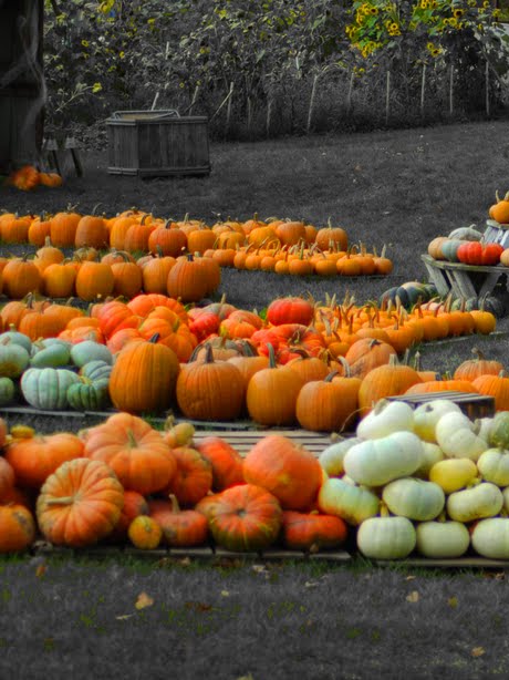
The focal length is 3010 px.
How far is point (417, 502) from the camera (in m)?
12.359
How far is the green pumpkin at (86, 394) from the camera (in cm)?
1596.9
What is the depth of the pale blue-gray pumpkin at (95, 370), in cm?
1615.6
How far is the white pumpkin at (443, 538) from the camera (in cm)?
1240.6
